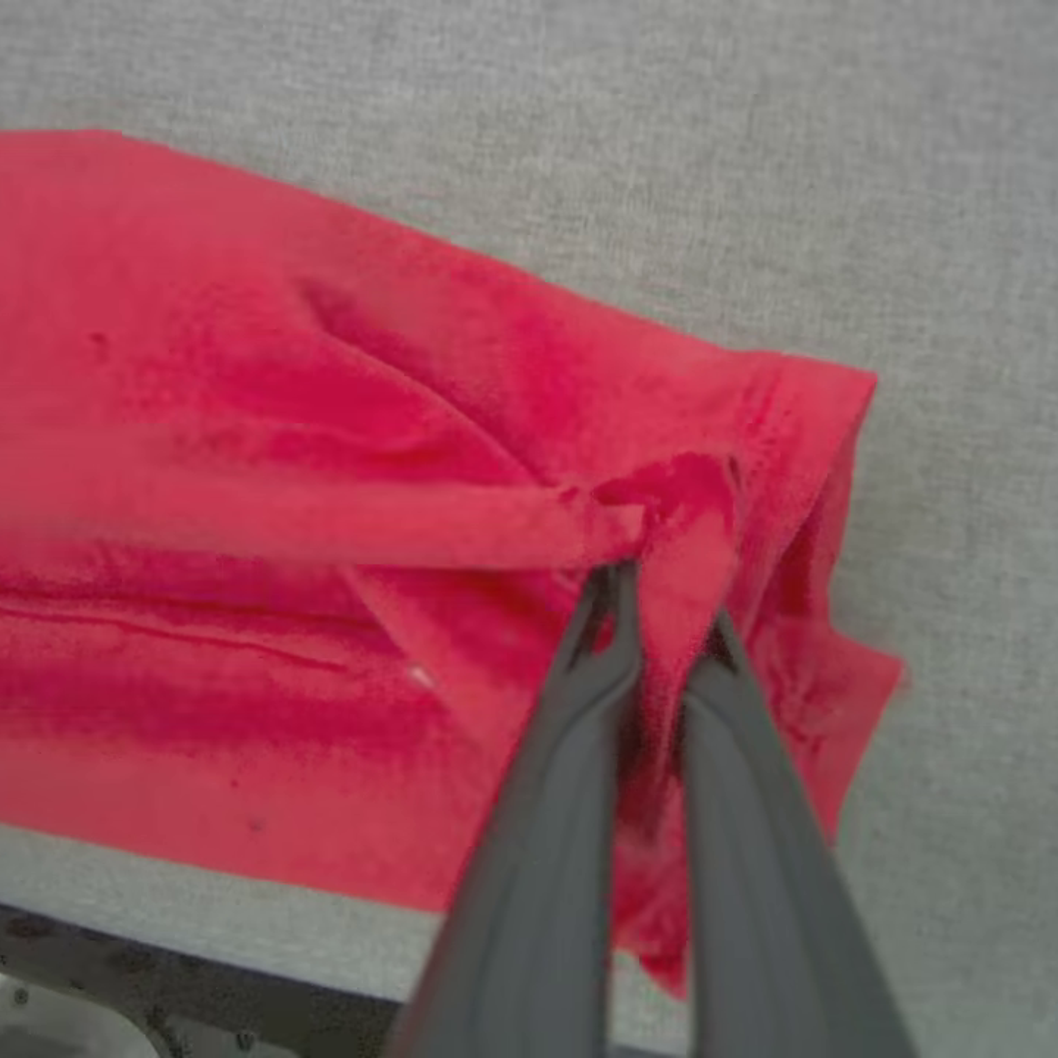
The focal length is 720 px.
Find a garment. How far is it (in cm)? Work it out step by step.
Pixel: (185, 460)
Edge pixels: (187, 861), (348, 207)
Size in the image = sqrt((348 - 187)^2 + (861 - 207)^2) = 674 px
Physical size: about 13.2 cm
Distance = focal length * physical size / size in the image = 720 * 13.2 / 674 = 14.1 cm
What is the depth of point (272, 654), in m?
0.138
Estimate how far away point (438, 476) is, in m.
0.128
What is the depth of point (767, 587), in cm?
13.2
